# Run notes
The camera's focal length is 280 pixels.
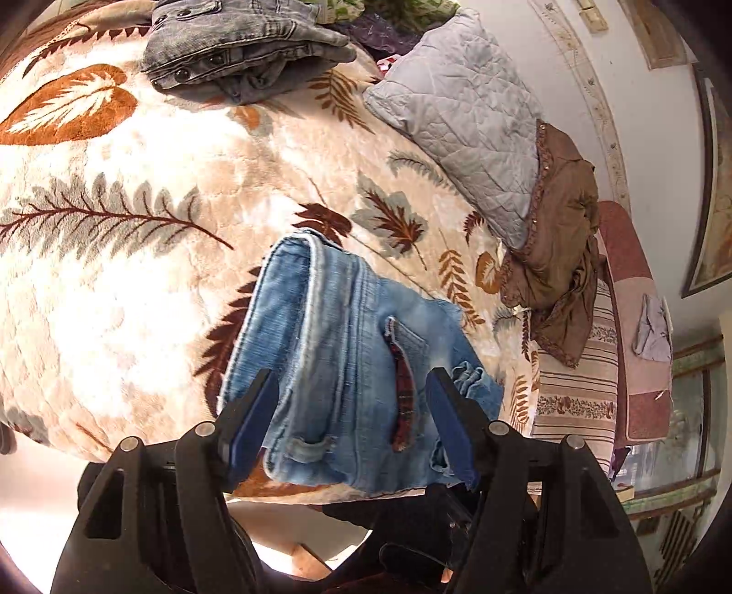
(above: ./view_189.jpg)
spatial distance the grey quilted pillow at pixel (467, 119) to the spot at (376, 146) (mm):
201
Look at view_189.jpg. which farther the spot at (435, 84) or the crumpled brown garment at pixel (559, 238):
crumpled brown garment at pixel (559, 238)
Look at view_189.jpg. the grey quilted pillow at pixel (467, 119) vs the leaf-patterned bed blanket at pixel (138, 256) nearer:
leaf-patterned bed blanket
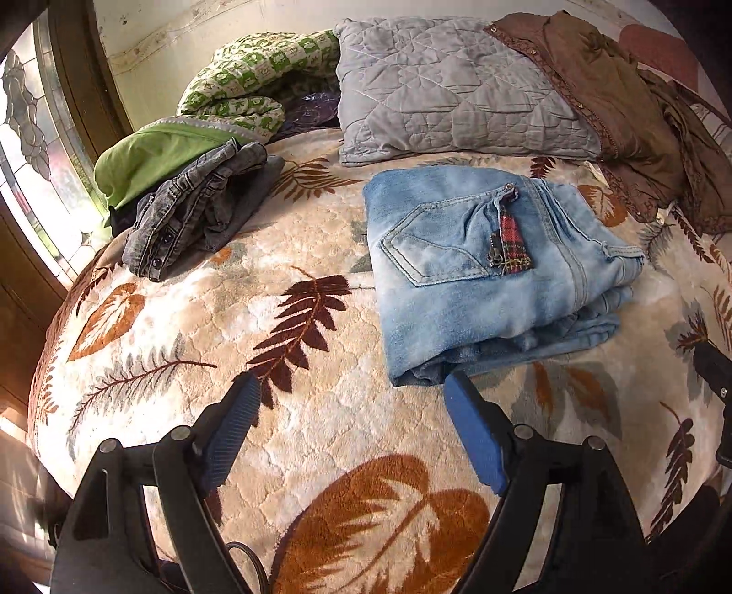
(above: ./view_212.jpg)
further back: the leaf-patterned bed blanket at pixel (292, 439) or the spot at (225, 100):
spot at (225, 100)
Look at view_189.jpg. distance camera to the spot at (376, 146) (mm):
388
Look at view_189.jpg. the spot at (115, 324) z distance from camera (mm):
131
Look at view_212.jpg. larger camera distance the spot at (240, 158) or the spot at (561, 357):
spot at (240, 158)
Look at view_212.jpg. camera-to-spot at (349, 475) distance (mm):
146
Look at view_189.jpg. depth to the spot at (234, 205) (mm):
202
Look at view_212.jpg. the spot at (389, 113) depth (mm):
376
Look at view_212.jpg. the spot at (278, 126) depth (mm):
498
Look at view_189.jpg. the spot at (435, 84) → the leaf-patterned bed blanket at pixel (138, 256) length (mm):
507
